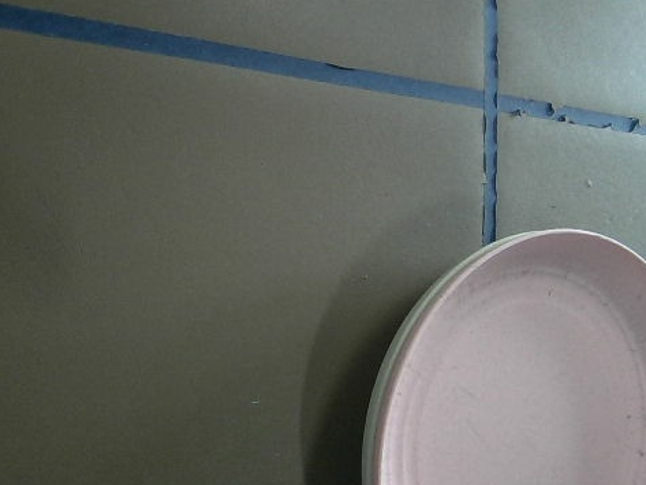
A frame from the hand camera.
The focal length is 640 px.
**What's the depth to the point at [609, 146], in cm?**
41.3

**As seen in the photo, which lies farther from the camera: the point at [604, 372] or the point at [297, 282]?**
point at [604, 372]

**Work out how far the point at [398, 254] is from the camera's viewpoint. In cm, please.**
33.4

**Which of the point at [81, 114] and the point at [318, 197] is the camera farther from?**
point at [318, 197]

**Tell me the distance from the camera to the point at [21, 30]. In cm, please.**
25.1

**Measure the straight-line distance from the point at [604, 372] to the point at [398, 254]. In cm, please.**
14.8

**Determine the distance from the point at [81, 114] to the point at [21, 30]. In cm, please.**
3.9

